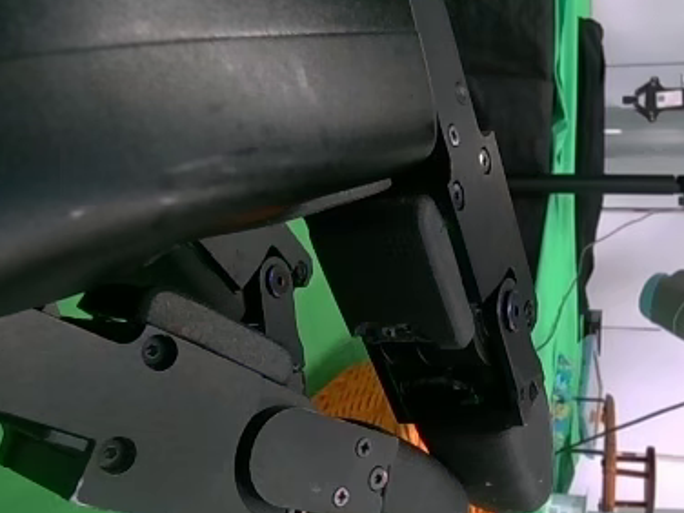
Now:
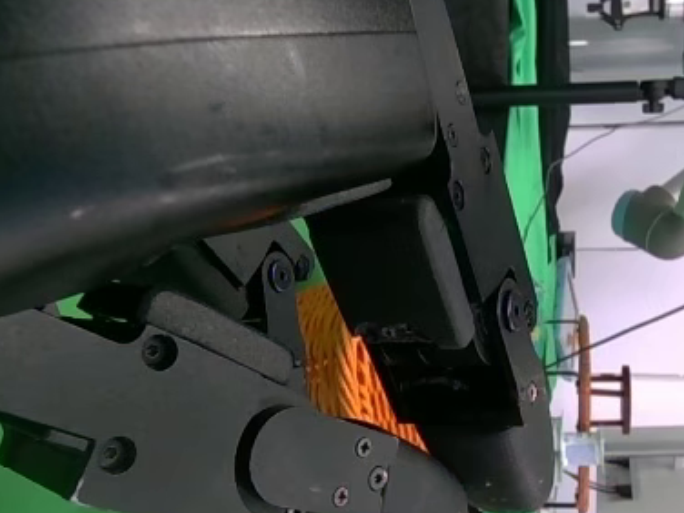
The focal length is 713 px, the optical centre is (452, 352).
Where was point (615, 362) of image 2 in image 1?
[640, 443]
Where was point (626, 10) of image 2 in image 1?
[660, 103]
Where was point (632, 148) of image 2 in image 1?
[662, 232]
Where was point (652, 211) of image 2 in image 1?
[680, 295]
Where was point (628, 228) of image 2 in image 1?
[656, 309]
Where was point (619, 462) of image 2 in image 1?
out of view
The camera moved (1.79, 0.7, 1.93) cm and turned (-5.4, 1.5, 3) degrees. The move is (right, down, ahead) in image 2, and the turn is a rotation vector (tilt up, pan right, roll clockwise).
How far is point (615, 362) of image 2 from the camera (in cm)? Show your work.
Match in image 1: (640, 443)
Lens distortion: small
Without the rotation = (640, 443) rotated by (5.4, -1.5, -3) degrees = (622, 366)
Parallax in x = 622 - 615 = 7 px, too small to triangulate
Depth by eye ~ 227.0 cm
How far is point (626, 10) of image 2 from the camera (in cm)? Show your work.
Match in image 1: (660, 103)
Lens distortion: small
Without the rotation = (660, 103) rotated by (5.4, -1.5, -3) degrees = (632, 16)
Parallax in x = 632 - 626 = 6 px, too small to triangulate
Depth by eye ~ 138.8 cm
